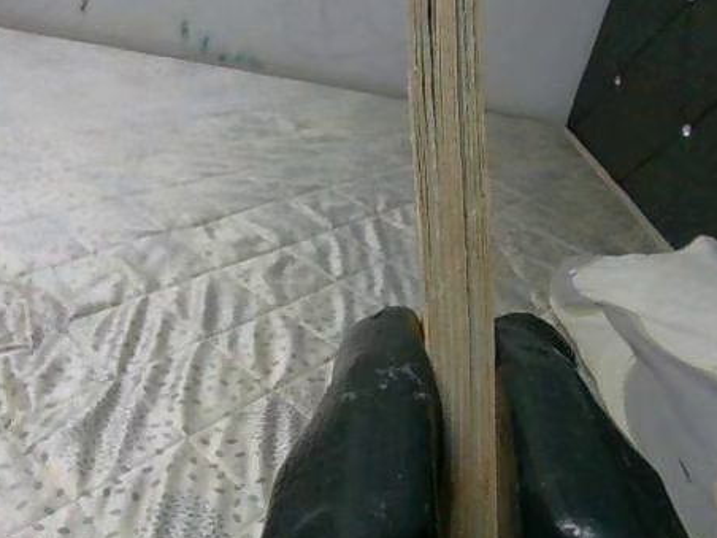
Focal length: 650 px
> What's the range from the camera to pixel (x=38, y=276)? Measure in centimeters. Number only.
69.0
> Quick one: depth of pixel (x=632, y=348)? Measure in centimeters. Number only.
61.6
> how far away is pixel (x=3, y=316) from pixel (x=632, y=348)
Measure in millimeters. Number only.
605
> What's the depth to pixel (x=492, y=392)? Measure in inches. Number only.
2.9
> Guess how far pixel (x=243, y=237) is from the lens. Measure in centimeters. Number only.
81.8
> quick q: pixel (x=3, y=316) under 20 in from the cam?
Nope.
